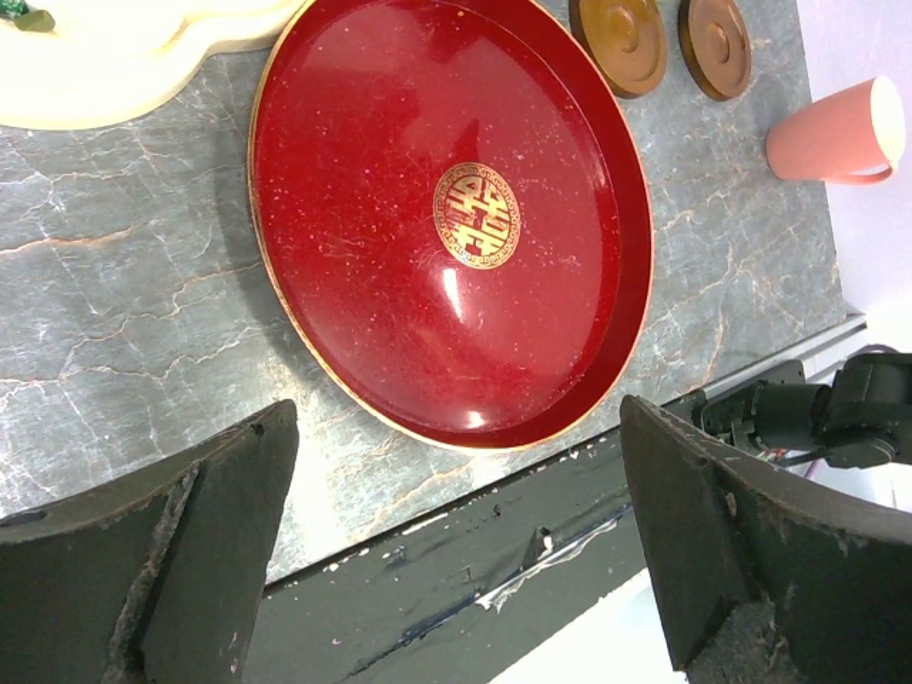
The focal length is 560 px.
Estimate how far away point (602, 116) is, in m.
0.422
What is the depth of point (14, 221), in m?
0.232
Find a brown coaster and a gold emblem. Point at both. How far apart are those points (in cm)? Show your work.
Brown coaster: pixel (622, 32), depth ~ 45.9 cm
Gold emblem: pixel (476, 210), depth ~ 36.5 cm
Gap across the image ~ 21.1 cm
Depth gap = 45.9 - 36.5 = 9.4 cm
Total distance = sqrt(gap across the image**2 + depth gap**2) = sqrt(21.1**2 + 9.4**2) = 23.1 cm
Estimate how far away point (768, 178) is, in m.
0.601
